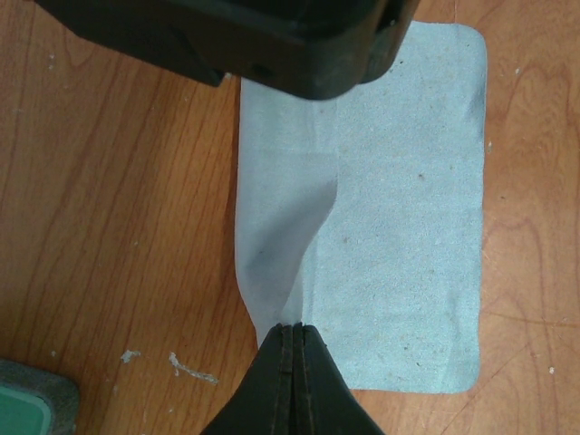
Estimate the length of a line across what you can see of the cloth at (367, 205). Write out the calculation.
Real span ≈ 9.2 cm
Endpoints: (237, 202), (482, 209)
Span in pixels = sqrt((482 - 237)^2 + (209 - 202)^2) = 245 px
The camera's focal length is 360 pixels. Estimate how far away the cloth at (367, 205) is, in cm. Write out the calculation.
Depth = focal length * real span / span in pixels = 360 * 9.2 / 245 = 13.5 cm
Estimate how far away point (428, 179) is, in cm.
13.4
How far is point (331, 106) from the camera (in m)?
0.134
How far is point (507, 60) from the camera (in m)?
0.136
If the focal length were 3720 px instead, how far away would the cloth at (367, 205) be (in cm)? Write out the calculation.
Depth = focal length * real span / span in pixels = 3720 * 9.2 / 245 = 139.7 cm
